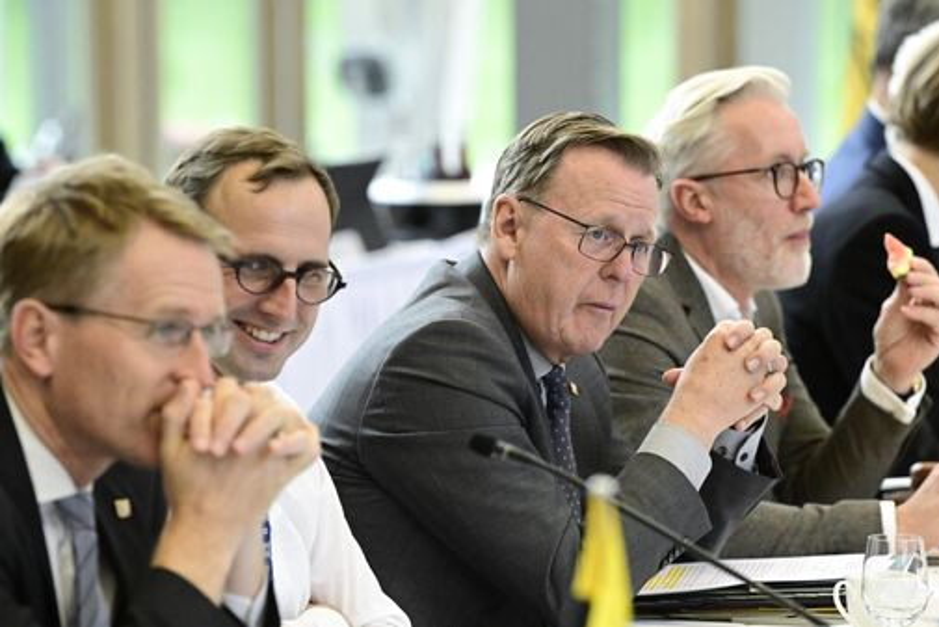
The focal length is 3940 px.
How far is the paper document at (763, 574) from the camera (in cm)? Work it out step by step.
Edge pixels: (647, 581), (861, 564)
True span ≈ 29.1 cm
Span in pixels = √((861 - 647)² + (581 - 564)²) = 215 px
Depth = focal length · true span / span in pixels = 3940 · 29.1 / 215 = 533.3 cm
